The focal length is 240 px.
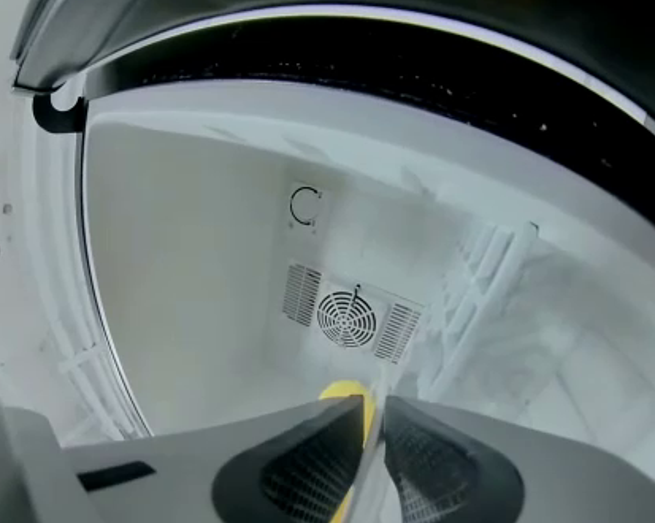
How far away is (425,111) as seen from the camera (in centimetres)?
4.4

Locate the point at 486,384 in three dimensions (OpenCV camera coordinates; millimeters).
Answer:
(204, 163, 248)

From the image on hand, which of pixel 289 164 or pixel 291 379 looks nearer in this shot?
pixel 289 164

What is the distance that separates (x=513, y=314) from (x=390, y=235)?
0.559 feet

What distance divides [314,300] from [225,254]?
0.128 metres

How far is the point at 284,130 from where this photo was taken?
0.068m

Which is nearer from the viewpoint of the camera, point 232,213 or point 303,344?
point 232,213

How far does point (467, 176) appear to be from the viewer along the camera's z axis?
1.88 inches

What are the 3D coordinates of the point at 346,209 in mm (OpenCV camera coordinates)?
(21, -60, 275)

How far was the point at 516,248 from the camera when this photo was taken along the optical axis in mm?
82

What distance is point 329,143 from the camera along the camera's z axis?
0.220ft

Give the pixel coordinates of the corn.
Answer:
(344, 389)

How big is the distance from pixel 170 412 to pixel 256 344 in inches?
6.51

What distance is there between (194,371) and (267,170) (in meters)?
0.252

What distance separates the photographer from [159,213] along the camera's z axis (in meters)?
0.179

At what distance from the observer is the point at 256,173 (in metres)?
0.255

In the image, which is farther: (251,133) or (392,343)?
(392,343)

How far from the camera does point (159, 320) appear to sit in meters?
0.210
